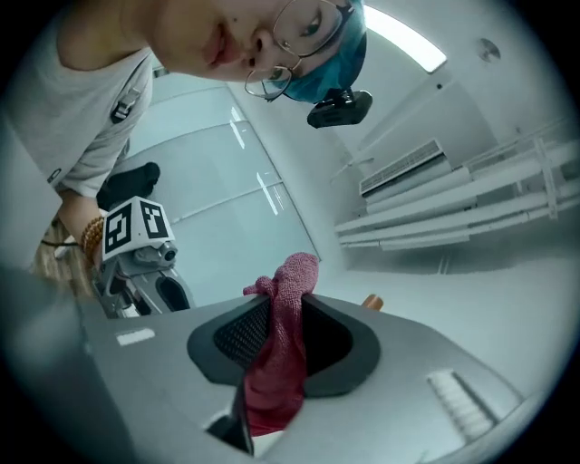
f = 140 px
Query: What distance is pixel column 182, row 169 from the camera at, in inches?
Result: It's 49.9 in away.
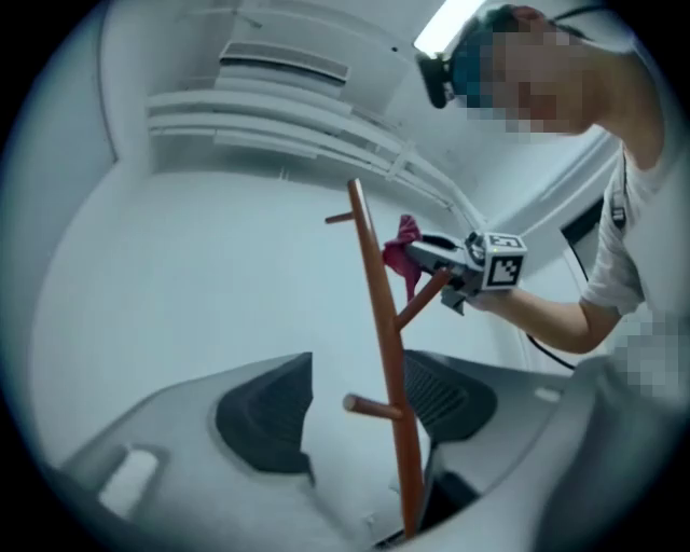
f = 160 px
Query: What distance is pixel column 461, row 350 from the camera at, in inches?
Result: It's 47.0 in away.
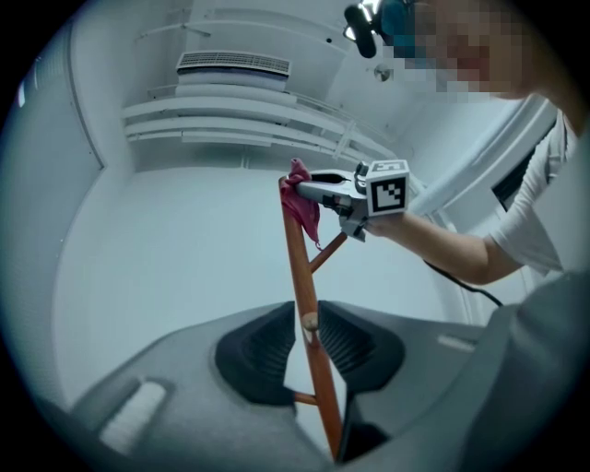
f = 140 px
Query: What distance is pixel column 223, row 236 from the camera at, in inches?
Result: It's 31.8 in away.
